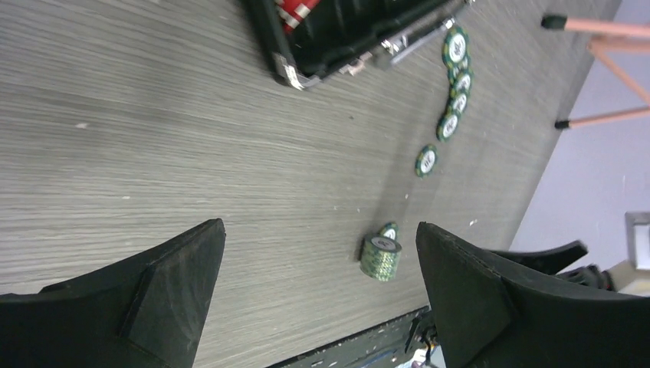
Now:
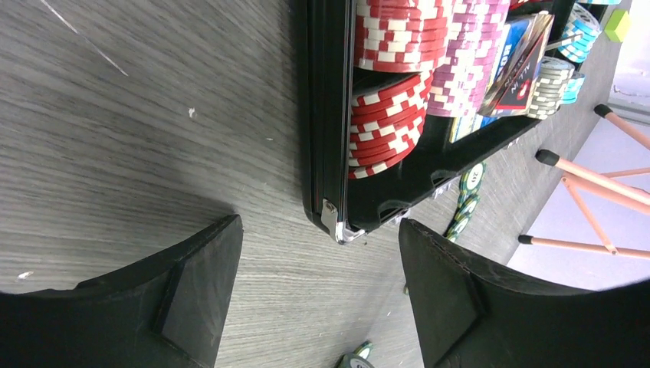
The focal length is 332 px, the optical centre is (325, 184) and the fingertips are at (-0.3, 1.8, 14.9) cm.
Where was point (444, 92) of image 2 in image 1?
out of view
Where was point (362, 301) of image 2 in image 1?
[369, 178]
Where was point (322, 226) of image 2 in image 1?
[280, 77]
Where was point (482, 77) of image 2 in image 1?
out of view
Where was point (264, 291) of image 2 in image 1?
[264, 157]
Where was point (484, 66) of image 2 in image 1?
out of view
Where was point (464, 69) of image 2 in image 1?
out of view
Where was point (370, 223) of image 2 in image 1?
[316, 66]
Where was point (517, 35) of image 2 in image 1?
out of view
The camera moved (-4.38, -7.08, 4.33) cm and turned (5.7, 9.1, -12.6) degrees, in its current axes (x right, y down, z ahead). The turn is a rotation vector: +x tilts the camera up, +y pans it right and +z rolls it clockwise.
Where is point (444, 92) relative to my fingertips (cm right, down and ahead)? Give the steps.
Match in image 1: out of view, so can't triangulate
Depth by eye ≈ 14.7 cm
Right of the camera = (x - centre x) × depth / focal length = (444 - 325) × 14.7 / 332 = 5.3 cm
Down from the camera = (y - centre y) × depth / focal length = (92 - 184) × 14.7 / 332 = -4.1 cm
Offset = (right, down, depth) - fingertips = (5.3, -4.1, 14.7) - (-0.3, 1.8, 14.9) = (5.6, -5.9, -0.2) cm
Would closing now pinch that exact spot? no
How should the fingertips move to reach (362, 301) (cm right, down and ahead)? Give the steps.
Match in image 1: (369, 178)
Lens distortion: small
Corrected for the turn = (369, 178) rotated by (-5.7, -9.1, 12.6) degrees = (313, 215)
Disparity in y = 215 - 301 = -86 px
Pixels from centre = 215 - 184 = 31 px
Depth = (focal length × move down - pixels from centre × move ahead) / disparity = (332 × (-7.08) - 31 × 4.33) / (-86) = (-2350.56 - 134.23) / (-86) = -2484.79 / (-86) = 28.9 cm
Right of the camera = (x - centre x) × depth / focal length = (362 - 325) × 28.9 / 332 = 3.2 cm
Down from the camera = (y - centre y) × depth / focal length = (301 - 184) × 28.9 / 332 = 10.2 cm
Offset = (right, down, depth) - fingertips = (3.2, 10.2, 28.9) - (-0.3, 1.8, 14.9) = (3.5, 8.4, 14.0) cm
Would closing now pinch that exact spot? no
